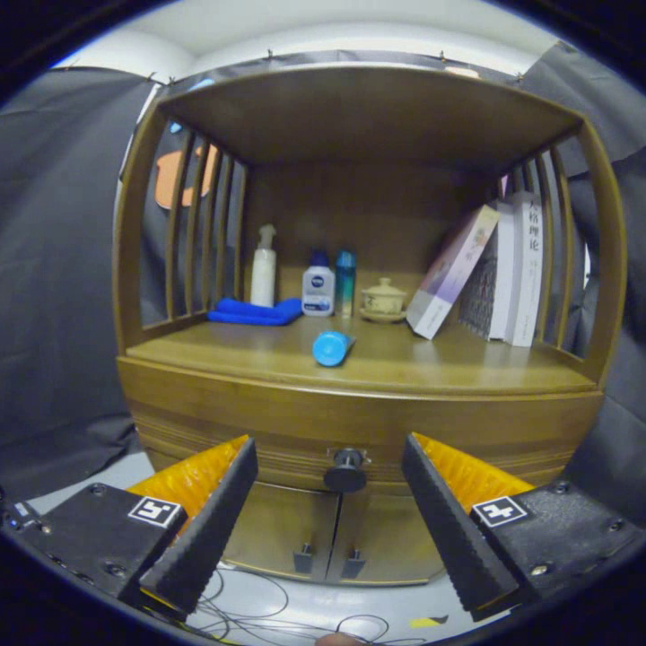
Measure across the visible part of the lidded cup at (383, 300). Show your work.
Actual size ≈ 7.8 cm
Edge pixels: (361, 299), (405, 301)
Size in pixels = √((405 - 361)² + (301 - 299)²) = 44 px
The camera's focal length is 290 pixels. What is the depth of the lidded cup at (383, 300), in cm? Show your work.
Depth = focal length · actual size / size in pixels = 290 · 7.8 / 44 = 51.4 cm
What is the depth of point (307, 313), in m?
0.55
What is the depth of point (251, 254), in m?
0.58
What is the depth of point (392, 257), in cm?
55.2
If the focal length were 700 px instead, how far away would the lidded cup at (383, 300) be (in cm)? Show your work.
Depth = focal length · actual size / size in pixels = 700 · 7.8 / 44 = 124.1 cm
